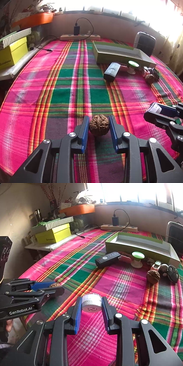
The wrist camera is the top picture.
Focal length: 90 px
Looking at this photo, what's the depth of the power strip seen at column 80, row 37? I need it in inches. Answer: 18.4 inches
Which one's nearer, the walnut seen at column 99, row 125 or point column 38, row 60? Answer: The walnut seen at column 99, row 125
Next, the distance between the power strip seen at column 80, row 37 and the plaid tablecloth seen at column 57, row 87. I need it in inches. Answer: 17.4 inches
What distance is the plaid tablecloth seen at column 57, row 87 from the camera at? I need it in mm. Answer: 177 millimeters
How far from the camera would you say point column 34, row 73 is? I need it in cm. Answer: 20.8 centimeters
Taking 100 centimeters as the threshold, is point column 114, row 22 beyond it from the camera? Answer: Nope
